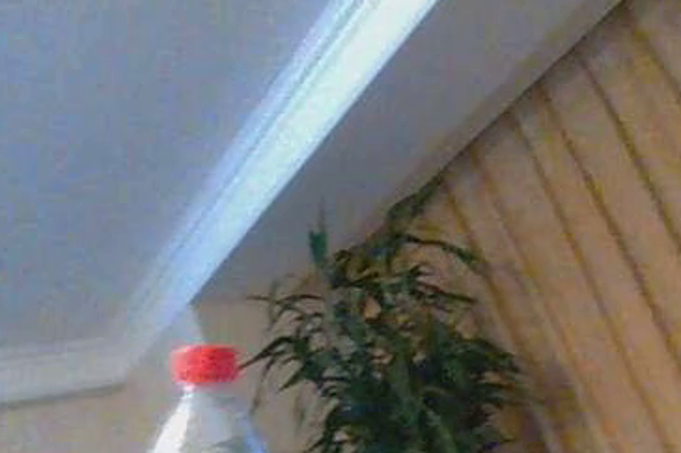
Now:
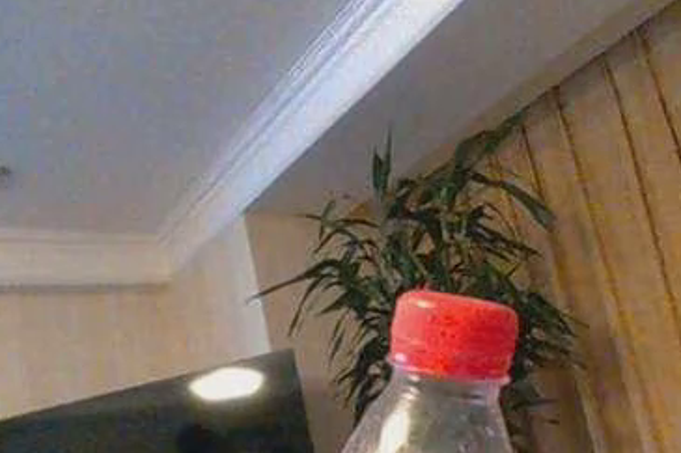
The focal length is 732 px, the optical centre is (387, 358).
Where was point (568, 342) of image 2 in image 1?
[520, 380]
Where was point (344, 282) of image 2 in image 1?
[299, 356]
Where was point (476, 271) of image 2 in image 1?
[424, 326]
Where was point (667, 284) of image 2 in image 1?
[603, 312]
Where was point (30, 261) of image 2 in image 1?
out of view
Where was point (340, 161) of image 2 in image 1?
[277, 241]
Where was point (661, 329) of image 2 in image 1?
[605, 354]
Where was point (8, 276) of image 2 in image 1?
out of view
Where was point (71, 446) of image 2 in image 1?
out of view
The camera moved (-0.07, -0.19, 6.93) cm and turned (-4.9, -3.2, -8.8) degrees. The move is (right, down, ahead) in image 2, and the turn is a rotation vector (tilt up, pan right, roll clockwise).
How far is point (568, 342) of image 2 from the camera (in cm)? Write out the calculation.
In image 1: (520, 380)
Lens distortion: small
With the camera's turn undone = (520, 380) rotated by (4.9, 3.2, 8.8) degrees = (562, 341)
Shift in x = 562 − 568 = -6 px, too small to triangulate
Estimated depth ≈ 262.5 cm
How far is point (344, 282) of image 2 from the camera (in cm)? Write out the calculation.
In image 1: (299, 356)
Lens distortion: small
With the camera's turn undone = (299, 356) rotated by (4.9, 3.2, 8.8) degrees = (346, 283)
Shift in x = 346 − 344 = 2 px, too small to triangulate
Estimated depth ≈ 225.9 cm
